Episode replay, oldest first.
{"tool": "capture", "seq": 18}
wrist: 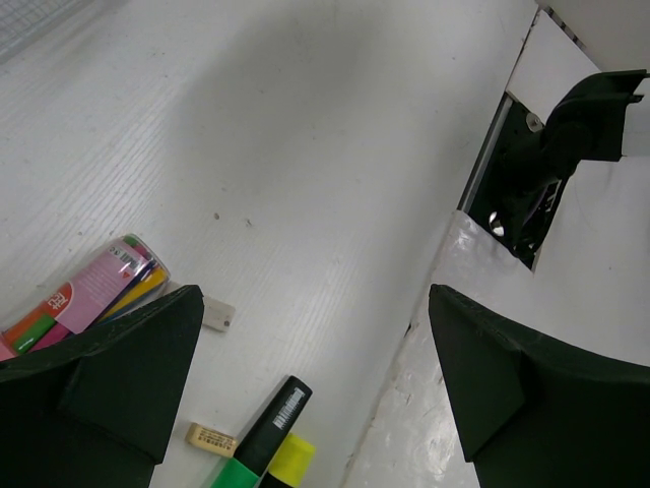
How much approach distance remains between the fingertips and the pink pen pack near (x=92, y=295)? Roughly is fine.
0.05 m.

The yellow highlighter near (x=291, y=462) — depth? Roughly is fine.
0.30 m.

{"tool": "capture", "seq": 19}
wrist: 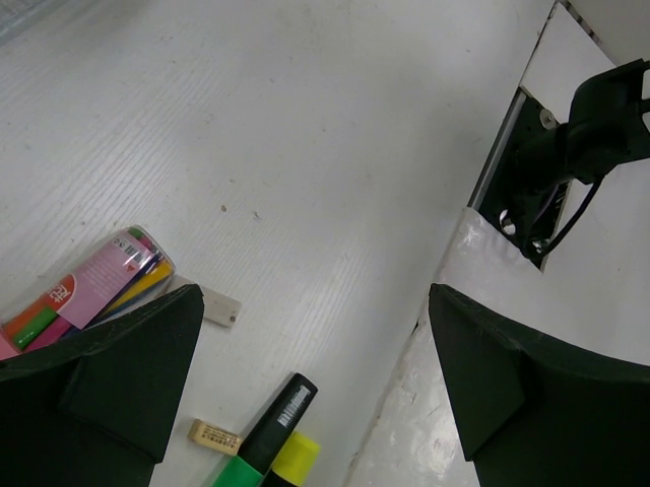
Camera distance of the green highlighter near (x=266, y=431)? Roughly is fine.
0.29 m.

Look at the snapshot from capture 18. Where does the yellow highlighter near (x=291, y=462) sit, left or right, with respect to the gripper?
Left.

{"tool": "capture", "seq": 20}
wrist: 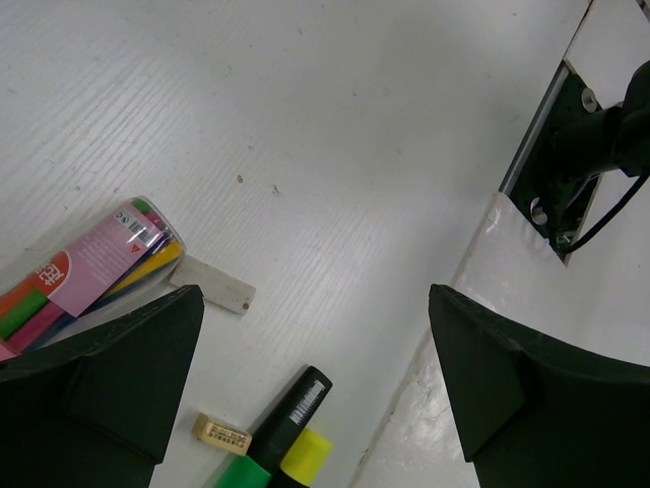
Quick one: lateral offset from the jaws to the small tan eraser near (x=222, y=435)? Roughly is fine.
Left: 0.06 m.

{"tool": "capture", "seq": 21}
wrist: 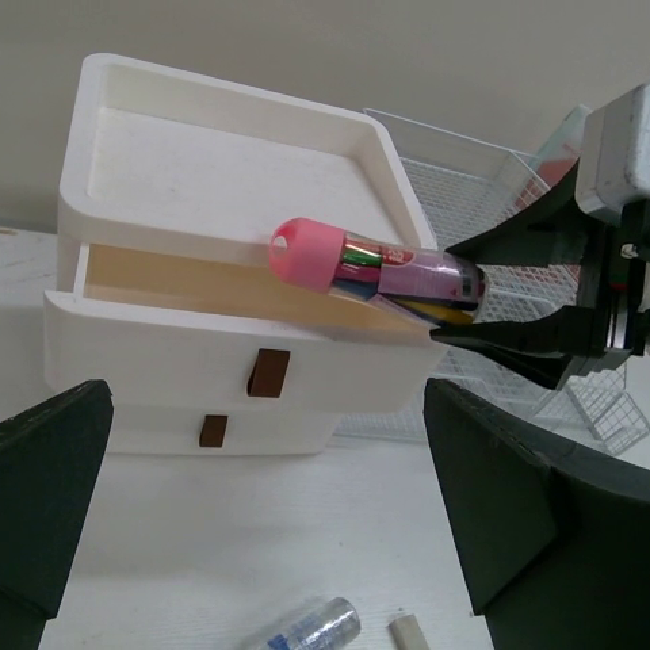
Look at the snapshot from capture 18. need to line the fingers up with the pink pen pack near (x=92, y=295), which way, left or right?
Left.

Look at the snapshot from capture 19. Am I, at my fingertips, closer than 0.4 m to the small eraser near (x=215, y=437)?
Yep.

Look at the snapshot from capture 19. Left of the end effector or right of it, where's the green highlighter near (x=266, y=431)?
Left.

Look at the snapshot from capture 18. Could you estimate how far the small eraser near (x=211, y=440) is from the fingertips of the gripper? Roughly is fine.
0.19 m.

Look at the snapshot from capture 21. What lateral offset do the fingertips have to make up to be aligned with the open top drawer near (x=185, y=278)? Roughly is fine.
Left: 0.06 m.

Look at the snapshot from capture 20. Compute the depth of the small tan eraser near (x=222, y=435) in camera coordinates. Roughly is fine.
0.24 m.

